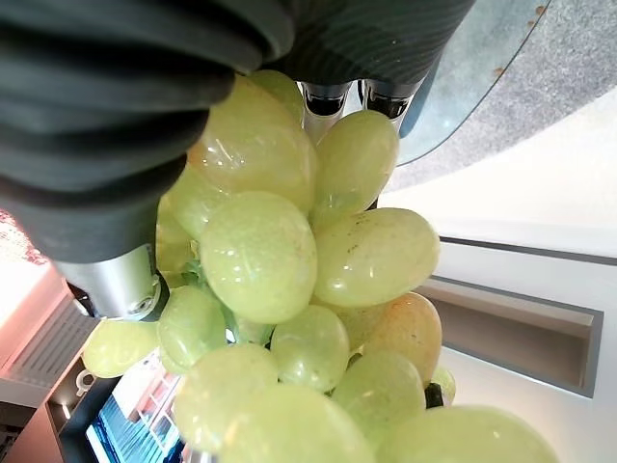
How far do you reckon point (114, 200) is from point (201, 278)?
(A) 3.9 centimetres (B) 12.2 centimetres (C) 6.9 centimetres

A

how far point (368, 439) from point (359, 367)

1.5 centimetres

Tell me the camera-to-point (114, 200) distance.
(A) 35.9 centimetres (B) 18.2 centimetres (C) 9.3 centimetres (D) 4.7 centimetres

D

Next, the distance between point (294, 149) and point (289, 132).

0.3 centimetres

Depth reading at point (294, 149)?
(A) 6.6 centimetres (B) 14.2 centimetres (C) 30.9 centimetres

A

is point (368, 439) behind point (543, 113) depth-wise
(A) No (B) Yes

A

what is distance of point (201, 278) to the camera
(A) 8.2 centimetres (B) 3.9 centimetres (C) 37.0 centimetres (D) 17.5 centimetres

A

